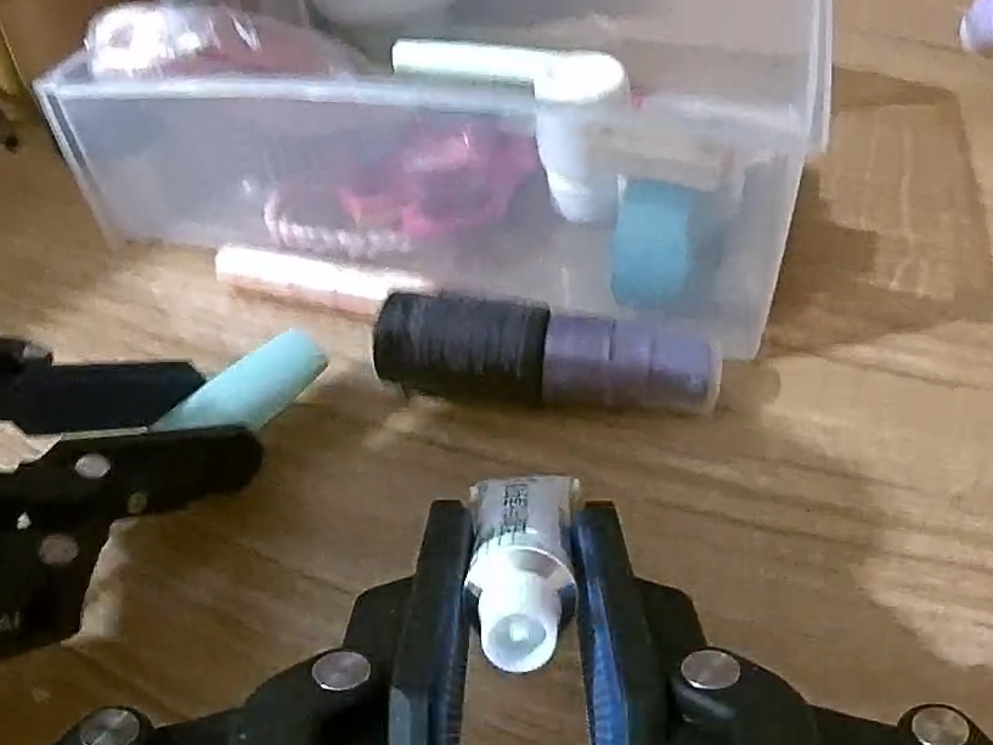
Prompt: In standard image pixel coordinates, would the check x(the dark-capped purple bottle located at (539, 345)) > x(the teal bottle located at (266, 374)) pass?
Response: yes

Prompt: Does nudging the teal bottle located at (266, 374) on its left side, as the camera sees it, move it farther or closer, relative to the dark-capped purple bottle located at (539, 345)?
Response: closer

